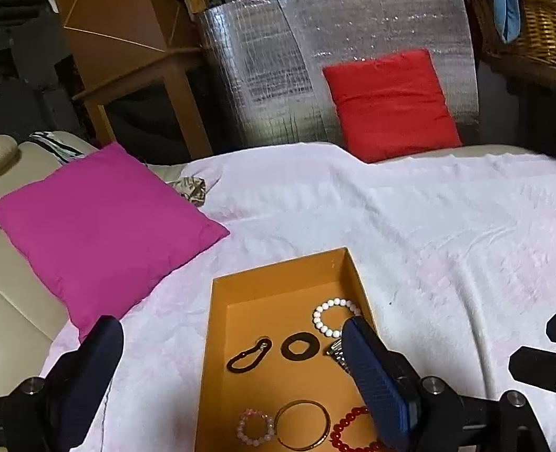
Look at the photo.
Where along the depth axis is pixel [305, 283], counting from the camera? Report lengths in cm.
47.8 cm
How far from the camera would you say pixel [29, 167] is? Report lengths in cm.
71.7 cm
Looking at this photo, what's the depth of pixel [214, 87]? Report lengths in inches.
45.9 in
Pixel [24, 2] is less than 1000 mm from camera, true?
No
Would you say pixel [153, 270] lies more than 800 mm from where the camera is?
No
